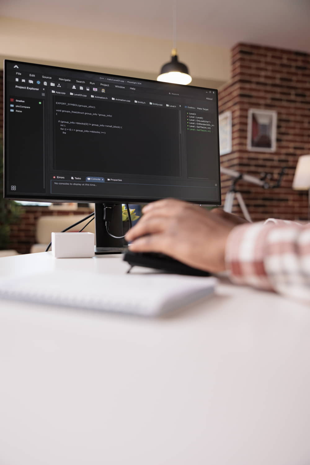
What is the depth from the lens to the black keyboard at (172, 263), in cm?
49.6
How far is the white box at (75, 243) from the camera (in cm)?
80.1
